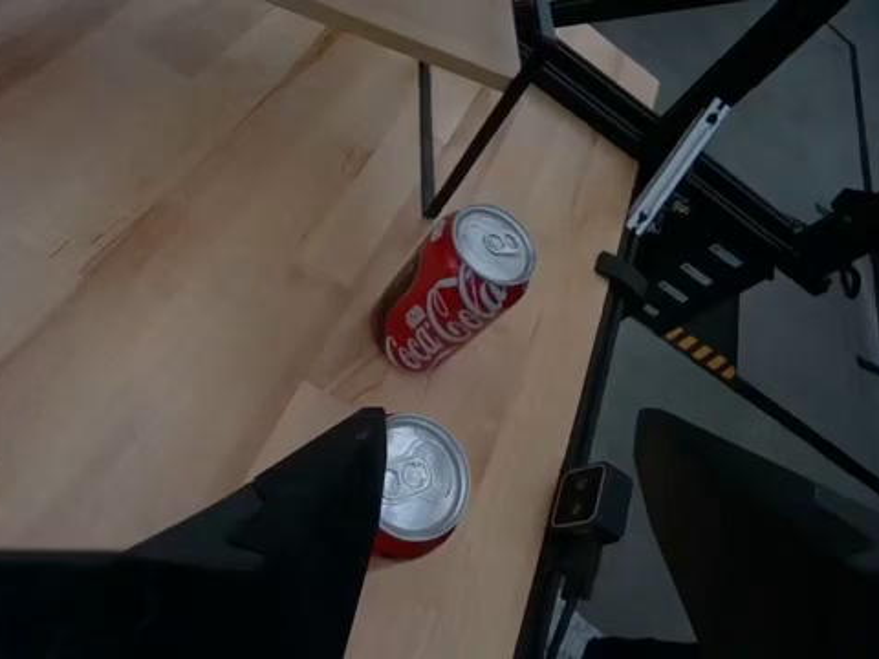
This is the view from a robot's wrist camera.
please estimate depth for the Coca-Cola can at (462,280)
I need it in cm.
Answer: 32.3
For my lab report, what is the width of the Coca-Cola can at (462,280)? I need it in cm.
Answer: 5.9
